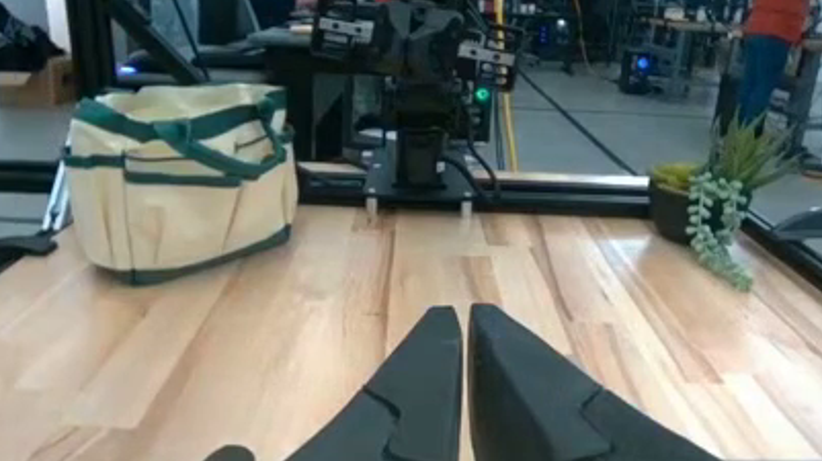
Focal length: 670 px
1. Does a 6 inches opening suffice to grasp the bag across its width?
No.
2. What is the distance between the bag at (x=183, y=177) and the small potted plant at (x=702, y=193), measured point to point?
19.2 inches.
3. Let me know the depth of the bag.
20.4 inches.
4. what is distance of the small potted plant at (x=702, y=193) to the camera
25.8 inches.
